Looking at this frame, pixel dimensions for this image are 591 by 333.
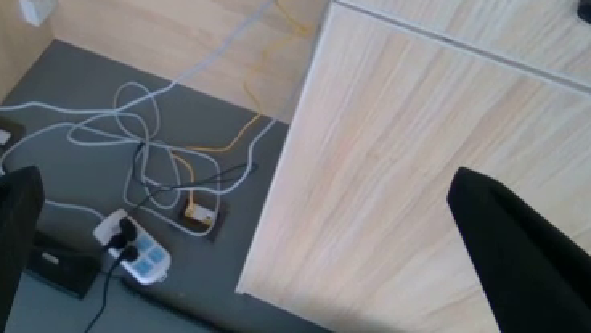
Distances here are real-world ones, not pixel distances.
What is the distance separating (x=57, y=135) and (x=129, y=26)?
0.925 ft

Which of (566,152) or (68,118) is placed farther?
(68,118)

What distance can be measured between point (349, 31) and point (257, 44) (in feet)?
2.07

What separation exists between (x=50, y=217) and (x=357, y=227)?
0.64m

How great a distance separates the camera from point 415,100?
19.85 inches

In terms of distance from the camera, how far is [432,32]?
445mm

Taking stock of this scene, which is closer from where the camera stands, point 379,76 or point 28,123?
point 379,76

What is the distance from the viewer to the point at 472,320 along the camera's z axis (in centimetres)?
79.2

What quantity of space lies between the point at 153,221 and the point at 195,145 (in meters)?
0.20

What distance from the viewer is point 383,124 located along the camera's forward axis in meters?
0.54

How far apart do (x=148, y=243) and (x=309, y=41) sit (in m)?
0.49

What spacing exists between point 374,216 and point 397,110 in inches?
7.11

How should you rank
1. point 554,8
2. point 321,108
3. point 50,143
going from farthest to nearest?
1. point 50,143
2. point 321,108
3. point 554,8

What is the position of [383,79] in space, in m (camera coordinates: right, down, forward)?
(0.075, -0.076, 0.496)

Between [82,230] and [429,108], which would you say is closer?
[429,108]

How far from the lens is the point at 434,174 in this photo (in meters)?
0.57

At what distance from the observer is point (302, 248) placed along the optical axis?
2.534ft

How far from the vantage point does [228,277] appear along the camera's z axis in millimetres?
1026

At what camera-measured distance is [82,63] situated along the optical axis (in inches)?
47.01

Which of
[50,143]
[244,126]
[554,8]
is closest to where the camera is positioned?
[554,8]

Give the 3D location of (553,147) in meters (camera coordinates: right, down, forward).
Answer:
(0.219, -0.015, 0.503)

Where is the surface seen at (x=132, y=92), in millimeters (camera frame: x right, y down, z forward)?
(-370, -168, 1184)

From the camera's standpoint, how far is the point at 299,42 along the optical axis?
1.04 metres
